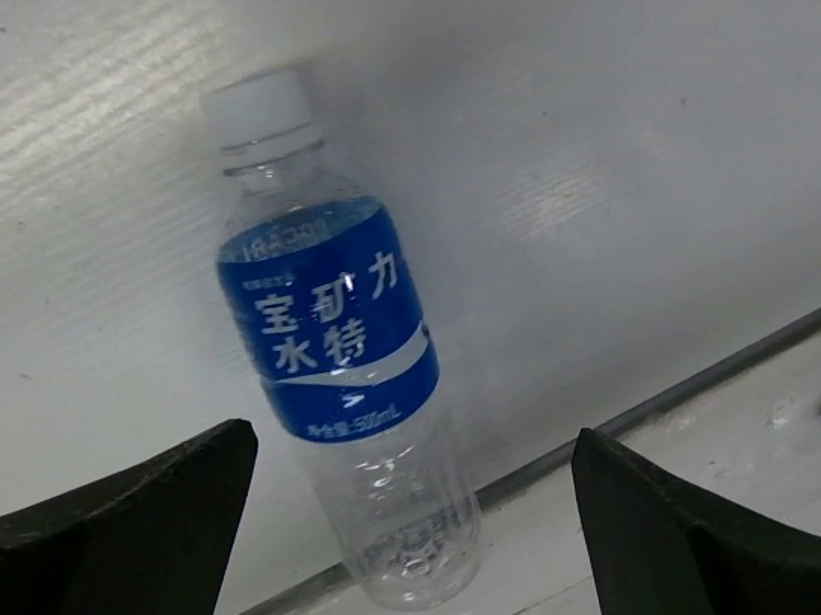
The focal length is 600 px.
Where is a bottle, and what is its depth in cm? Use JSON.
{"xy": [312, 271], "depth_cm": 17.6}
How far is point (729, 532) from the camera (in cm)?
8.1
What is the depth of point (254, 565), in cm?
29.9
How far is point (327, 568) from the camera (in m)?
0.31
